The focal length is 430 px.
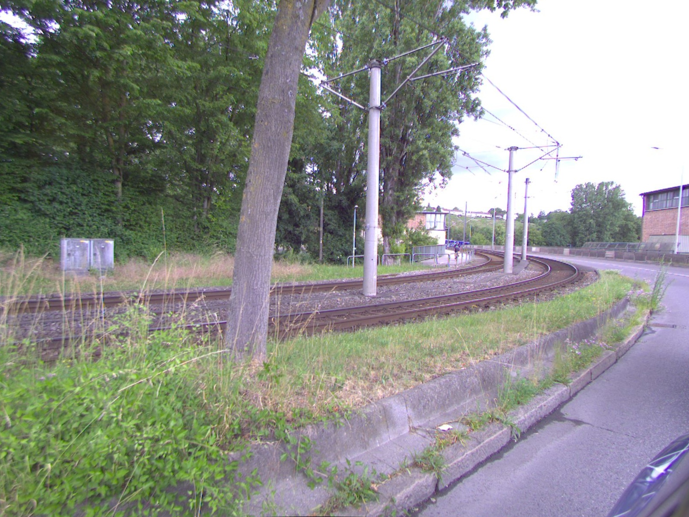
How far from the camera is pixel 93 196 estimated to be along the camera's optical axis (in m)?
15.1

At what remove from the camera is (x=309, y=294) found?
11.7 m

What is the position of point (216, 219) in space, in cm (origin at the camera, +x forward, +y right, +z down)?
(1907, -583, -170)

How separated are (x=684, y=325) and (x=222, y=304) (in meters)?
10.0

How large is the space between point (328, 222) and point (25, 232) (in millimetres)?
20862

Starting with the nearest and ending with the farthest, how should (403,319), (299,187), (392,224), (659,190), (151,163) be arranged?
(403,319), (151,163), (299,187), (392,224), (659,190)

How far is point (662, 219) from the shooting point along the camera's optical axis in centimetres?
5820

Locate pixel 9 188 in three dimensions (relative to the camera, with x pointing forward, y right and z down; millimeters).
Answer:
(13700, -11306, -2264)

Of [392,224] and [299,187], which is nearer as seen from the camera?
[299,187]

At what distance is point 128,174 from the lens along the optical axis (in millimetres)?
16467

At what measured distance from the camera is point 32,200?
1389cm

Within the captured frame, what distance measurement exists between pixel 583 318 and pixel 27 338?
9.03m

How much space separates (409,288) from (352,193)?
57.4ft

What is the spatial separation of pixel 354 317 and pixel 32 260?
1147cm

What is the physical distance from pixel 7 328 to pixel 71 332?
89cm

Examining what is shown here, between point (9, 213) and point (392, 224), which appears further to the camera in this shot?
point (392, 224)

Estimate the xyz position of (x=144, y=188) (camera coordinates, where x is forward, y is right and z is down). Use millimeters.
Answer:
(17974, -8676, -2894)

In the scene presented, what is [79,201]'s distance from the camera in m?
14.8

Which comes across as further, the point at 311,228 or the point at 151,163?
the point at 311,228

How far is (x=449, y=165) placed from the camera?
3029 centimetres

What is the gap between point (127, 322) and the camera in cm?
740

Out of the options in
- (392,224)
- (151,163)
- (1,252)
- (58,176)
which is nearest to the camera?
(1,252)

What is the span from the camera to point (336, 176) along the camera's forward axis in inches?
1248
